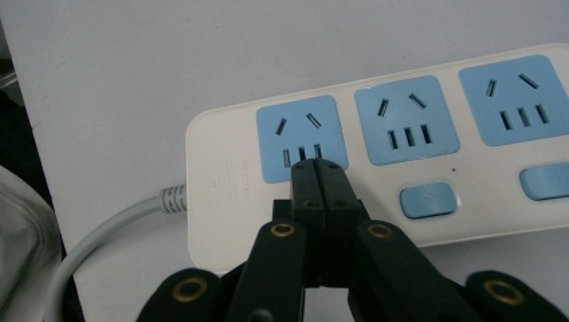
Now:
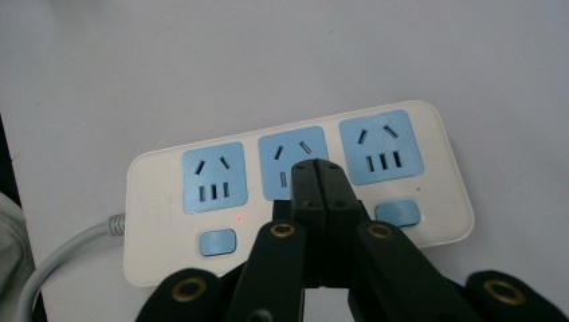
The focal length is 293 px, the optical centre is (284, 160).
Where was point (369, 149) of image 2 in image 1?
[501, 102]
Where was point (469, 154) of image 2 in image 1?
out of view
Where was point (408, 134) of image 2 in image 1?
[552, 84]
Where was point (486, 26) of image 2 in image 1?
out of view
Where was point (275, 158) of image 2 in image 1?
[379, 115]
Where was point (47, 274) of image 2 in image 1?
[82, 259]
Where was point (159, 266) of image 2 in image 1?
[236, 248]
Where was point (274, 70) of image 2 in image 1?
[346, 22]
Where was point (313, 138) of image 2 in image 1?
[426, 90]
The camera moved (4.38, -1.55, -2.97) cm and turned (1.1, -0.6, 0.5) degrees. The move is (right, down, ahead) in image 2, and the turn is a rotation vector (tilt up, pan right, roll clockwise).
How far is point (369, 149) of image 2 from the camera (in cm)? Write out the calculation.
In image 1: (501, 102)
Lens distortion: small
Without the rotation = (501, 102) rotated by (-1.1, 0.6, -0.5) degrees = (504, 105)
Disparity in x = 504 − 369 = 135 px
Pixels from centre = 504 − 284 = 220 px
Depth = (focal length × move right − pixels from centre × move ahead) ÷ disparity = (293 × 4.38 − 220 × (-2.97)) ÷ 135 = (1283.34 − (-653.4)) ÷ 135 = 1936.74 ÷ 135 = 14.3 cm
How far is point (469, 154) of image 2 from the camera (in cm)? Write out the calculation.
In image 1: out of view, so can't triangulate
Depth by eye ≈ 16.1 cm
